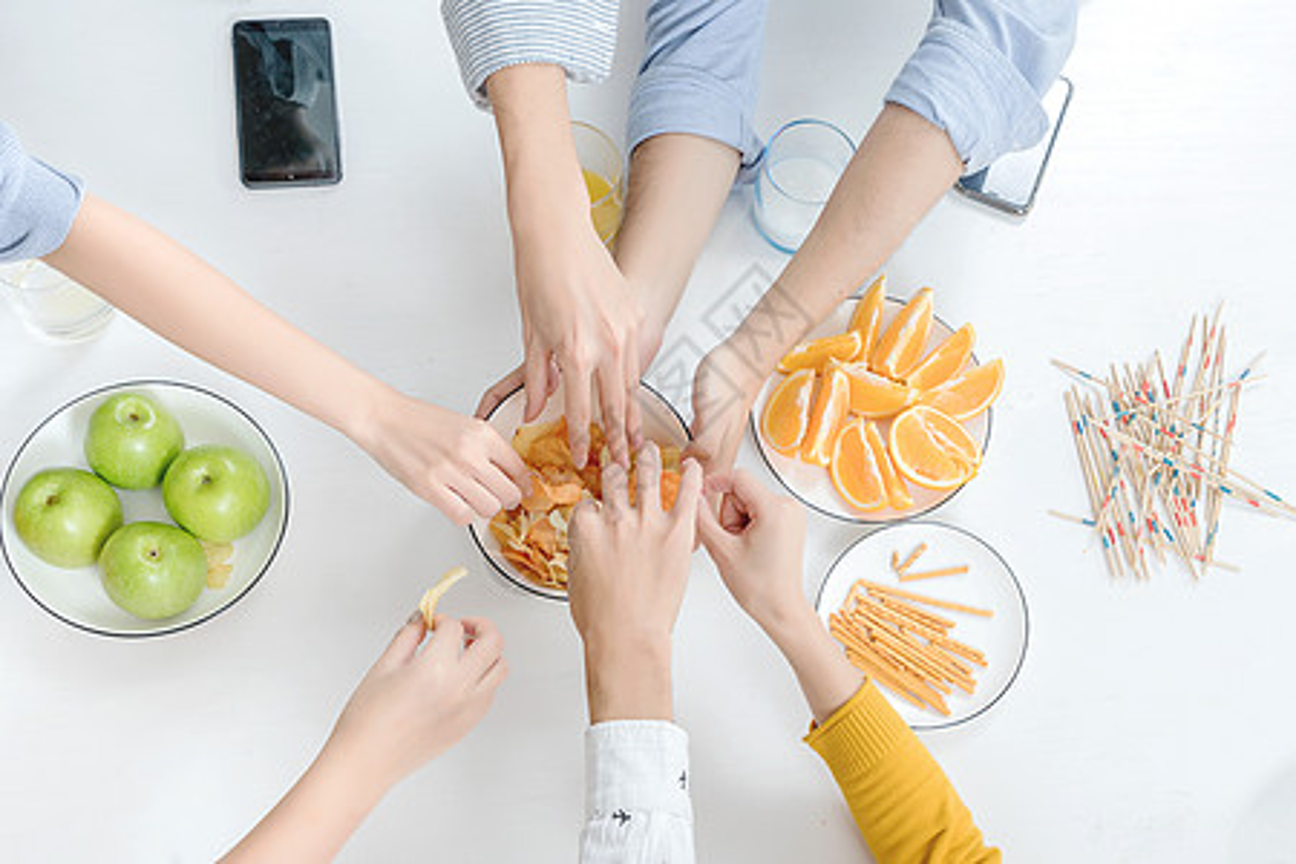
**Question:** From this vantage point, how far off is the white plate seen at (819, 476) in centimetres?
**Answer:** approximately 131 cm

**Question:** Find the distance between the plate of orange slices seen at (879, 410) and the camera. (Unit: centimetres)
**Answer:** approximately 131 cm

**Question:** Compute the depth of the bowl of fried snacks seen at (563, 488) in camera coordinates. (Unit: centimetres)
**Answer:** approximately 122 cm

